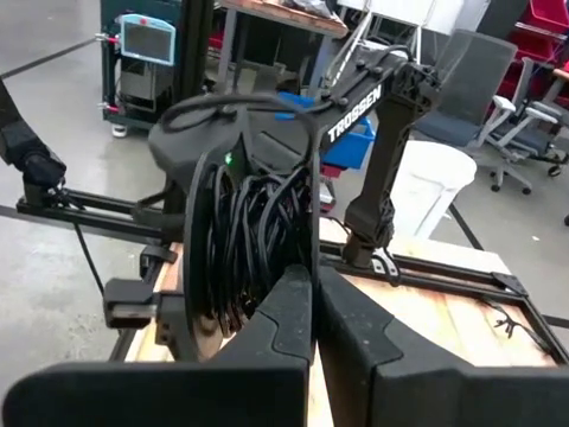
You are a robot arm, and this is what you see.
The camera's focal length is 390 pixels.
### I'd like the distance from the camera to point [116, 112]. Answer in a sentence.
The depth is 249.3 centimetres.

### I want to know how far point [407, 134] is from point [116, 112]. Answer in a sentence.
It comes to 237.8 centimetres.

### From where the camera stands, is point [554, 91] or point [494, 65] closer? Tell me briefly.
Point [494, 65], by the look of it.

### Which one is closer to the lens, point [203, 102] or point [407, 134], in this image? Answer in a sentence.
That's point [203, 102].

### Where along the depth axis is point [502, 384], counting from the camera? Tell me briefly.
Maybe 3.6 centimetres.

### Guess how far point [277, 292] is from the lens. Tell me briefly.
Close to 8.5 centimetres.

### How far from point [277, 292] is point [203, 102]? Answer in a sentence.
My estimate is 23.3 centimetres.

